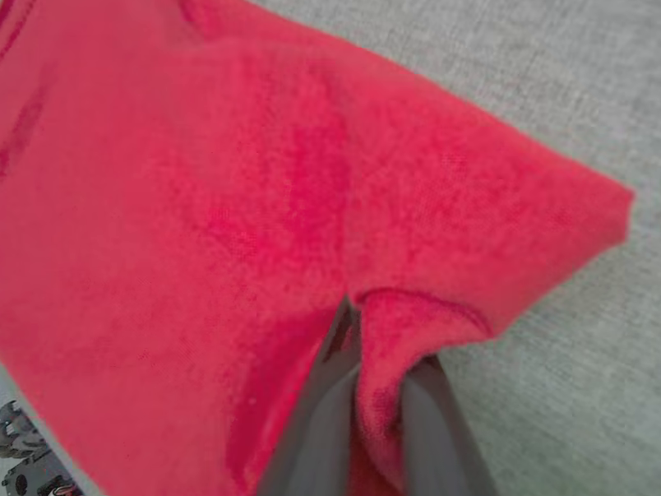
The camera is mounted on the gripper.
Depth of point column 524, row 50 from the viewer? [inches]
4.1 inches
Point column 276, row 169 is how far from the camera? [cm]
11.8 centimetres
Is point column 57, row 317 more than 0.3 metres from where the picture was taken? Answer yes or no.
no
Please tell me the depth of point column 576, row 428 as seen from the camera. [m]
0.089 metres
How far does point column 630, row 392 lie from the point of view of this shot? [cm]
8.4 centimetres
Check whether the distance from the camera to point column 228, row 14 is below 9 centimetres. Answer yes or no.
no
